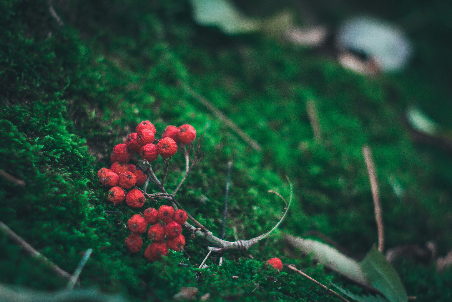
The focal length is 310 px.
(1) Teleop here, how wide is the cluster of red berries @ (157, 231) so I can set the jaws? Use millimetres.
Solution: 27 millimeters
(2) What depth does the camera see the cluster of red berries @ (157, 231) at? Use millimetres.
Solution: 129 millimeters
